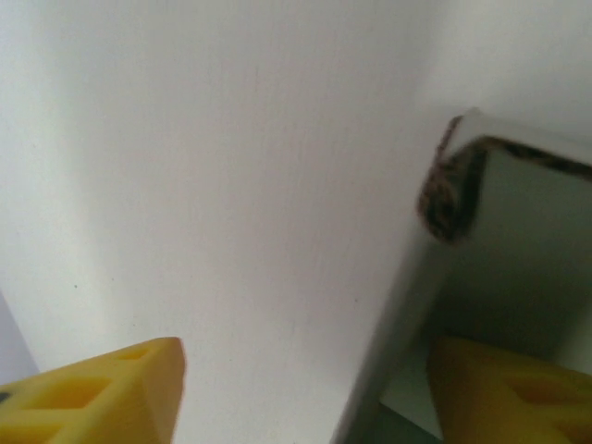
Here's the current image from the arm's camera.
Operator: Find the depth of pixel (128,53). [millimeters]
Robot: Close to 122 mm.
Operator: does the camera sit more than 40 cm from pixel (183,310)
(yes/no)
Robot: no
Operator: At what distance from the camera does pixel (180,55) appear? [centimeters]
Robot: Maybe 10.9 cm.
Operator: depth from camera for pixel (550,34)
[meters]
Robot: I'd estimate 0.060 m.
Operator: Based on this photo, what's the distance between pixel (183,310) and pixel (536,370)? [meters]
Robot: 0.145 m
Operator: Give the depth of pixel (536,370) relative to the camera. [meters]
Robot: Close to 0.070 m.
